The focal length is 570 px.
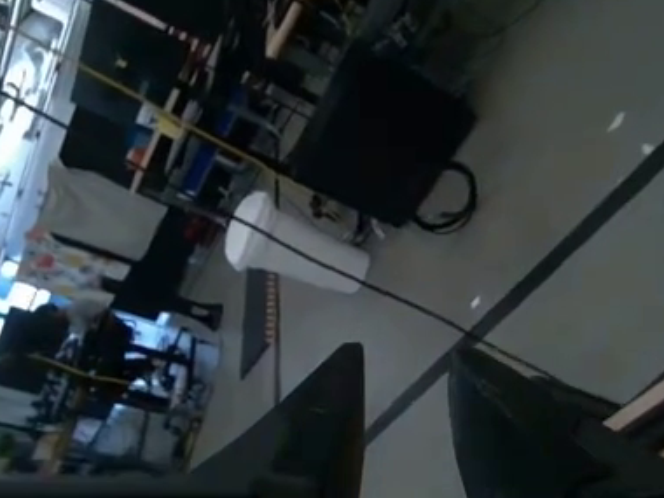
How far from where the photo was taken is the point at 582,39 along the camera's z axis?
6.268 feet

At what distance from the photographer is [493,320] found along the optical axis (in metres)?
1.811

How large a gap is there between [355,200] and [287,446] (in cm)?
233.5

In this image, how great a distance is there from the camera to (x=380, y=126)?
90.04 inches

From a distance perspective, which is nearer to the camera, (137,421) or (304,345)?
(304,345)

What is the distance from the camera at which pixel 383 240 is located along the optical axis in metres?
2.691

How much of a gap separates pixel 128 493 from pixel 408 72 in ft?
7.668

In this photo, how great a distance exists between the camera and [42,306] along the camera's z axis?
13.568 ft

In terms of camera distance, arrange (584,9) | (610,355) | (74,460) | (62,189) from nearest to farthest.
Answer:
(610,355) < (584,9) < (62,189) < (74,460)

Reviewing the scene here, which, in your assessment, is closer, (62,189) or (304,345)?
(304,345)

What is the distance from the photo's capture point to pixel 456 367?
0.316 ft

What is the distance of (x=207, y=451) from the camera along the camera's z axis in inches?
151.97

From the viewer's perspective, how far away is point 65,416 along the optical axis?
4224 millimetres

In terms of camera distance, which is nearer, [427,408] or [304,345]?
[427,408]

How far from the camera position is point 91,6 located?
9.579 ft

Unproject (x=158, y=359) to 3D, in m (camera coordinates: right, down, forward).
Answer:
(-1.369, 0.875, 4.517)

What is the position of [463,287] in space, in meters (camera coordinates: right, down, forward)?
(0.479, 0.140, 2.022)

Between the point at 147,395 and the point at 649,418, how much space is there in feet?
14.551

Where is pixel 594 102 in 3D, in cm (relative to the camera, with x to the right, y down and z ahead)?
(82.6, -46.0, 174.7)

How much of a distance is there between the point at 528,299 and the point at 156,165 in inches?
99.12

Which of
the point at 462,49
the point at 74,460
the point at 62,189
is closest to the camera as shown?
the point at 462,49

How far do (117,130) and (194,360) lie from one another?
1.957m

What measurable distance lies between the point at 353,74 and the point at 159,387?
317.3 centimetres
